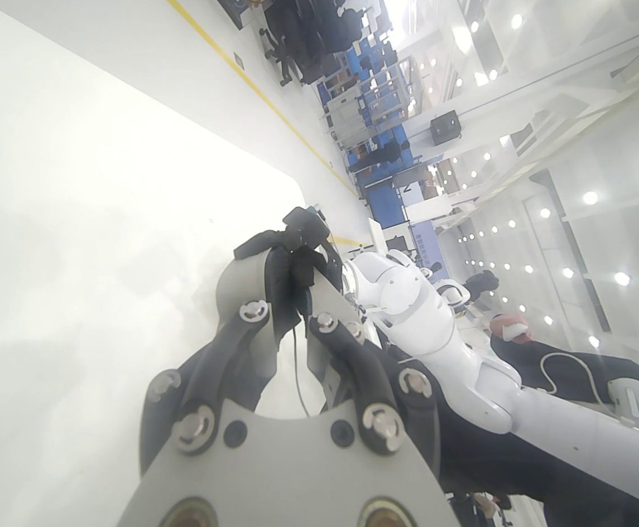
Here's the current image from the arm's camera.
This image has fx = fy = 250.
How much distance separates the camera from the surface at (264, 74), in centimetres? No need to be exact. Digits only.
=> 270
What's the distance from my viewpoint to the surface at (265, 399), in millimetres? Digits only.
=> 392
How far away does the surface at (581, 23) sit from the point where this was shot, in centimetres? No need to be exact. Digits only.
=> 565
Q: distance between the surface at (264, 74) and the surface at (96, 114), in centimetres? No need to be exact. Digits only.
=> 316
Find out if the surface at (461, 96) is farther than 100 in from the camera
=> Yes.
